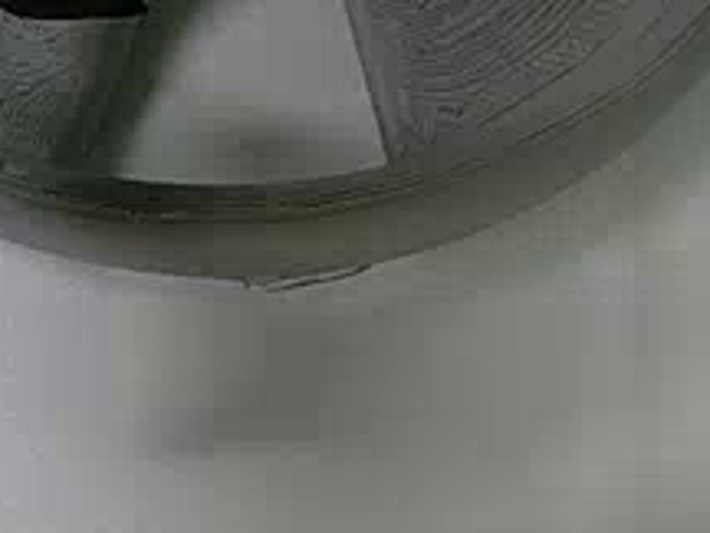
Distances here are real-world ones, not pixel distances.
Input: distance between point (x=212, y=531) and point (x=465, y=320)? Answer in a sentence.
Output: Between point (x=212, y=531) and point (x=465, y=320), the distance is 8.1 centimetres.
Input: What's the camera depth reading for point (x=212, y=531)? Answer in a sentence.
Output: From the viewpoint of this photo, point (x=212, y=531) is 18.1 centimetres away.
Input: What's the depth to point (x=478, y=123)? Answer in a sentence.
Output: Point (x=478, y=123) appears at a camera distance of 17.3 centimetres.
